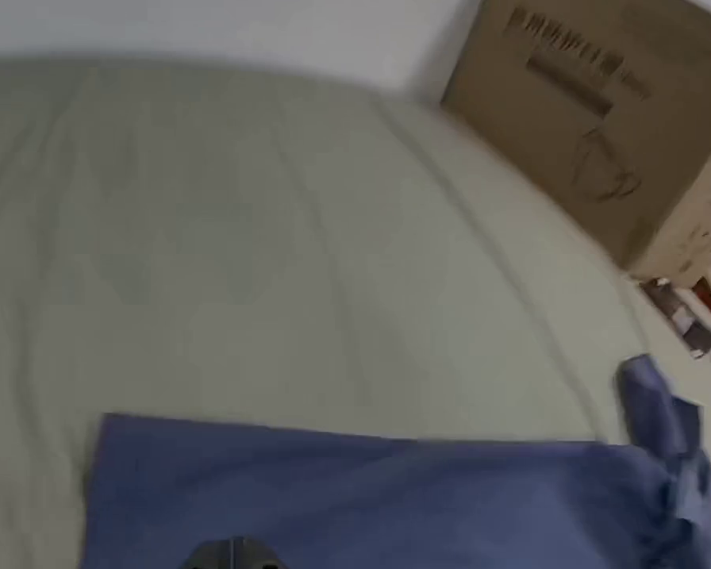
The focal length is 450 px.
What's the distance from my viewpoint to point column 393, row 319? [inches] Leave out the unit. 13.0
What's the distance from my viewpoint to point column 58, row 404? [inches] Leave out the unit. 6.9
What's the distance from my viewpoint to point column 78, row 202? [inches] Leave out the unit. 11.5
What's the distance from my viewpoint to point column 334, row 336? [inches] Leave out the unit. 11.4
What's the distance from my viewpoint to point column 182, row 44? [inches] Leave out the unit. 27.9
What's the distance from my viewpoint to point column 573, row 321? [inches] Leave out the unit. 18.5
